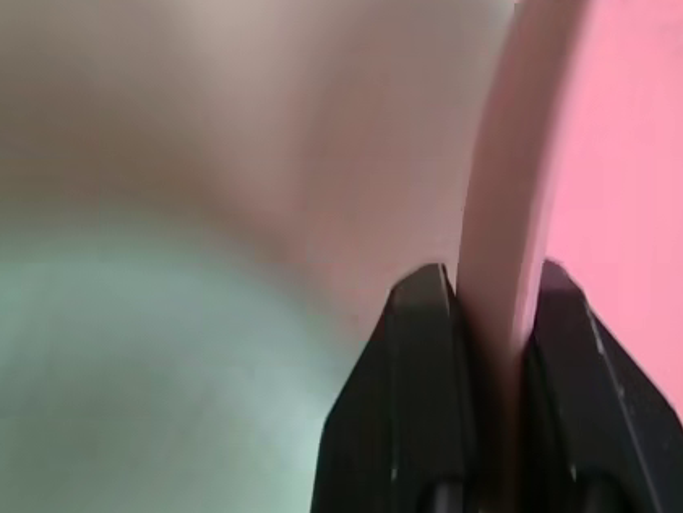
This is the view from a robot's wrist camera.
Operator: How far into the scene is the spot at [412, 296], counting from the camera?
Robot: 7.4 centimeters
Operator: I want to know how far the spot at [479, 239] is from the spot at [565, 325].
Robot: 1.4 centimeters
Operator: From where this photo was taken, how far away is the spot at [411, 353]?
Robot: 6.6 centimeters
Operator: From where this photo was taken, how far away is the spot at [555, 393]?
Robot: 6.1 centimeters
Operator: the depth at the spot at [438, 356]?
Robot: 6.6 centimeters
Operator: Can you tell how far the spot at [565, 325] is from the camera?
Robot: 6.7 centimeters
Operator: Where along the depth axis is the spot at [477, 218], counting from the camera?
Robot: 7.6 centimeters
